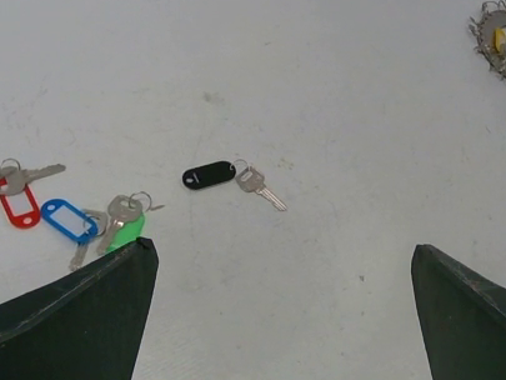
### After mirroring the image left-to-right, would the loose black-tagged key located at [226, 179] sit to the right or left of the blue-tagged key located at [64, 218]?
Left.

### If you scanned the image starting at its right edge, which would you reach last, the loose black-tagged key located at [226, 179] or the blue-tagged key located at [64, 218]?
The blue-tagged key.

